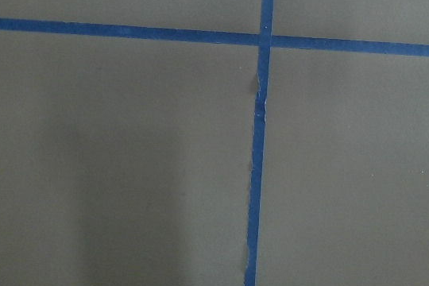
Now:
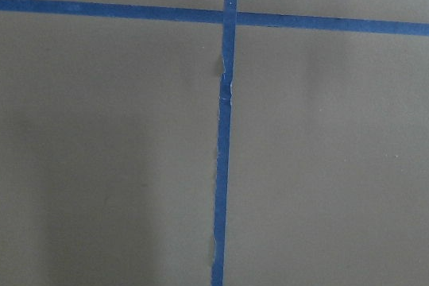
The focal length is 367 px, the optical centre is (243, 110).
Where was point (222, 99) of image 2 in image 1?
[257, 115]
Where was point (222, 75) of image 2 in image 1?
[257, 93]
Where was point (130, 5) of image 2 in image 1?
[175, 29]
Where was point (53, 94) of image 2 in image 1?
[104, 109]
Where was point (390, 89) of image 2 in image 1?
[415, 108]
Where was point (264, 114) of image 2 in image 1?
[295, 130]
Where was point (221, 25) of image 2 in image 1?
[257, 47]
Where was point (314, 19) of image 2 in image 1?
[343, 42]
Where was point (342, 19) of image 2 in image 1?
[369, 42]
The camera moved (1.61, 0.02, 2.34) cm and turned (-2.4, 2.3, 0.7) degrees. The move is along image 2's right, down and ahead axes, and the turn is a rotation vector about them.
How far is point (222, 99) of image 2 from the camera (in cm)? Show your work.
Same point in image 1: (257, 115)
Lens distortion: small
Corrected for the turn = (257, 115) rotated by (2.4, -2.3, -0.7) degrees = (242, 100)
Shift in x = 242 - 222 = 20 px
Pixels from centre = 242 - 243 = -1 px
Depth = (focal length * move right - pixels from centre * move ahead) / shift = (367 * 1.61 - (-1) * 2.34) / 20 = (590.87 - (-2.34)) / 20 = 593.21 / 20 = 29.7 cm
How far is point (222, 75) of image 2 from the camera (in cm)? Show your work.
Same point in image 1: (257, 93)
Lens distortion: small
Corrected for the turn = (257, 93) rotated by (2.4, -2.3, -0.7) degrees = (242, 77)
Shift in x = 242 - 222 = 20 px
Pixels from centre = 242 - 243 = -1 px
Depth = (focal length * move right - pixels from centre * move ahead) / shift = (367 * 1.61 - (-1) * 2.34) / 20 = (590.87 - (-2.34)) / 20 = 593.21 / 20 = 29.7 cm
